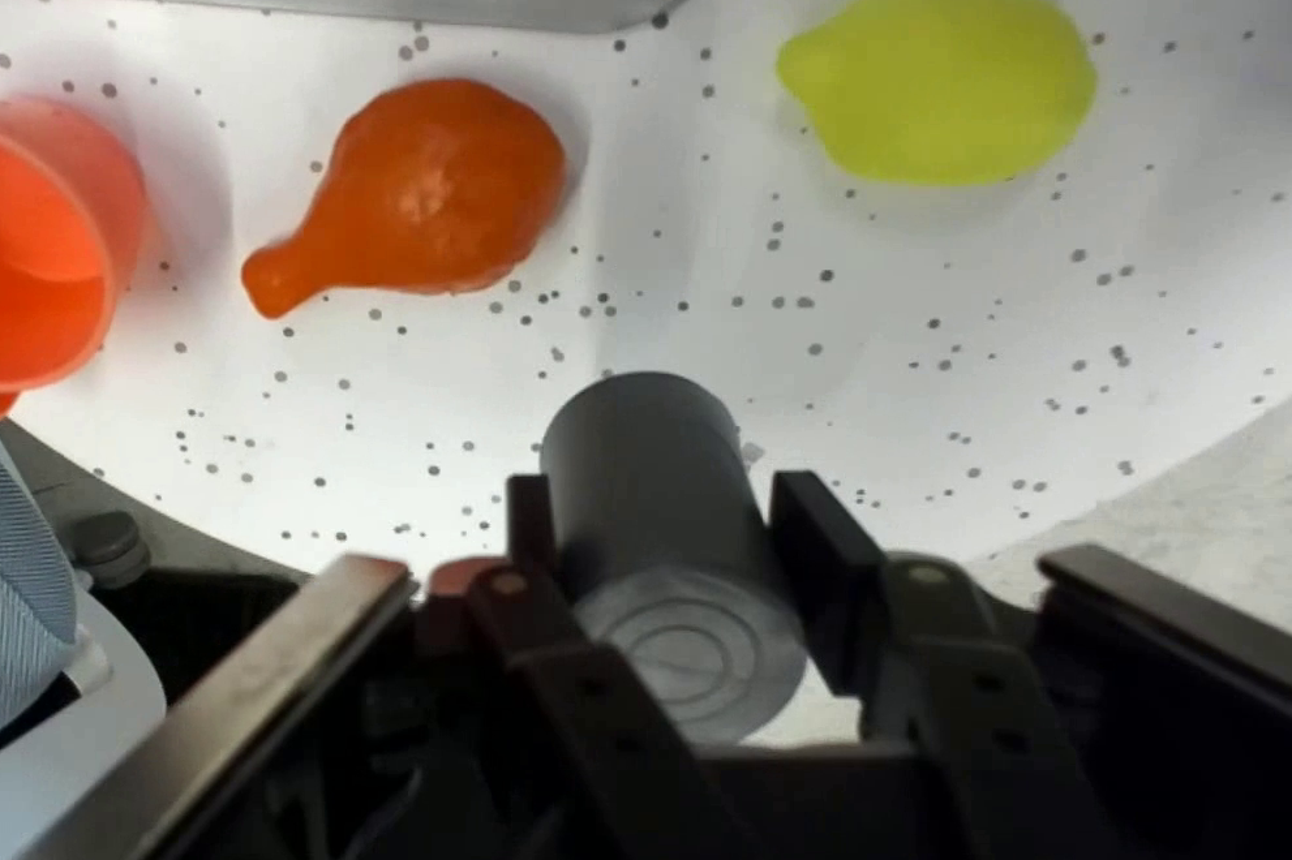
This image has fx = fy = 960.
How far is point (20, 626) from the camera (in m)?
0.452
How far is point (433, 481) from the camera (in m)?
0.262
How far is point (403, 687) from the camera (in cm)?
11.6
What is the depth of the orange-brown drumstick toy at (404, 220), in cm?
19.0
